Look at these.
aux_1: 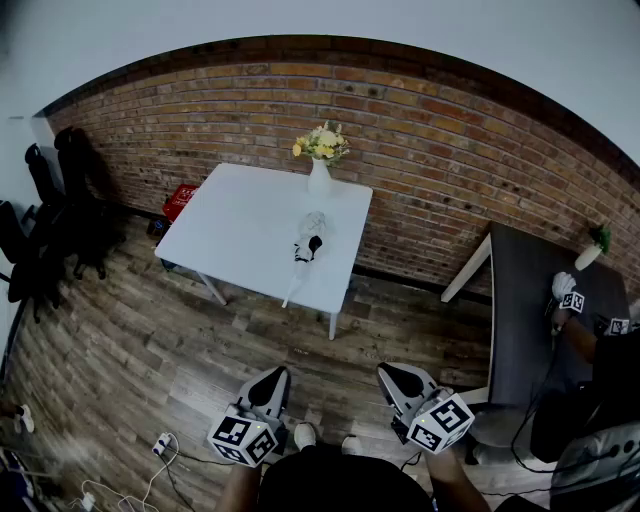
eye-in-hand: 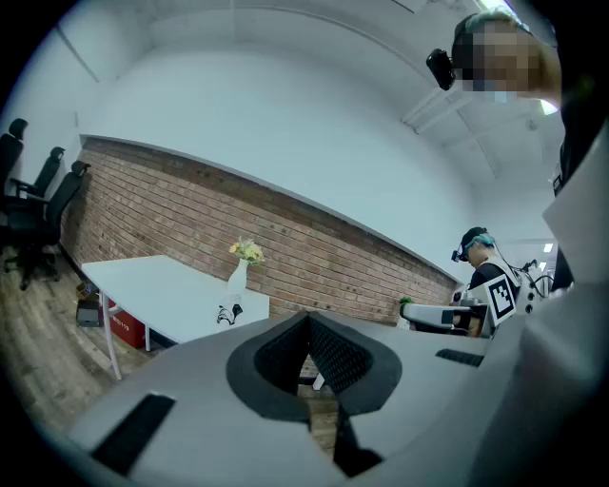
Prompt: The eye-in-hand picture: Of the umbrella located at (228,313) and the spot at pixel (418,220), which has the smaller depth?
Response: The umbrella located at (228,313).

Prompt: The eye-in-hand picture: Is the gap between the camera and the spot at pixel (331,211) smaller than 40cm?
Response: No.

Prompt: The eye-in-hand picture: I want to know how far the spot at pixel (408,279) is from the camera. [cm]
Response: 123.2cm.

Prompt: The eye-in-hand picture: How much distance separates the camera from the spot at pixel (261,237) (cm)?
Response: 90.8cm.

